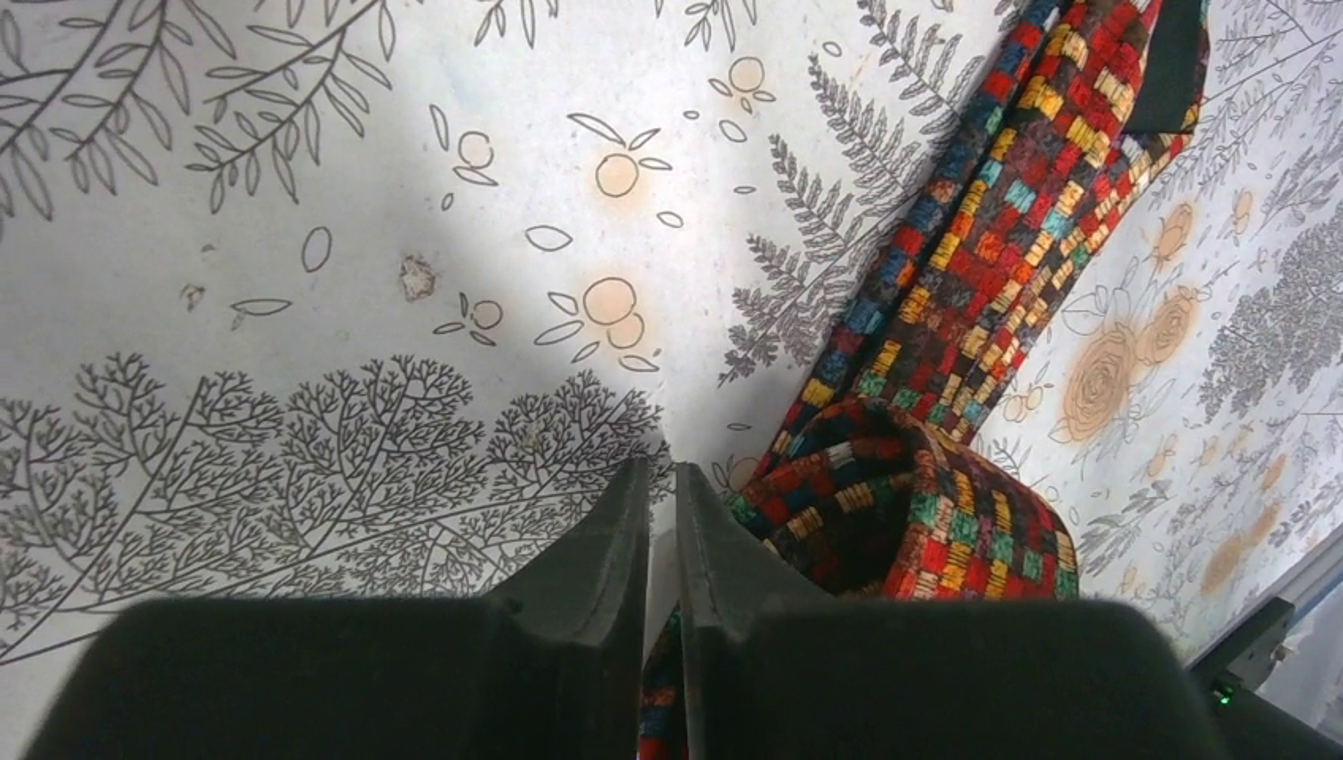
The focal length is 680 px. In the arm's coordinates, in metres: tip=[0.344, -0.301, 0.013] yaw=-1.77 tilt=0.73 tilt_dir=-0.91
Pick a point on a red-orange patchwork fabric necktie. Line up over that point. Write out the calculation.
Red-orange patchwork fabric necktie: pixel (879, 505)
Going straight down, the gripper lands at: (652, 462)
Offset right in the image ≈ 0.041 m
Offset up in the image ≈ -0.008 m
Image right, in the arm's axes = (cos(yaw), sin(yaw)) = (cos(-1.77), sin(-1.77)) = (-0.198, -0.980)
Image up, in the arm's axes = (-sin(yaw), cos(yaw)) = (0.980, -0.198)
Move = offset right × image right + offset up × image up = 0.041 × (-0.198, -0.980) + (-0.008) × (0.980, -0.198) = (-0.016, -0.039) m
Target = tip + move = (0.344, -0.301) + (-0.016, -0.039) = (0.328, -0.340) m
Distance to move = √((-0.016)² + (-0.039)²) = 0.042 m
Lined up already (within 0.02 m)? 0.042 ≥ 0.02, so no
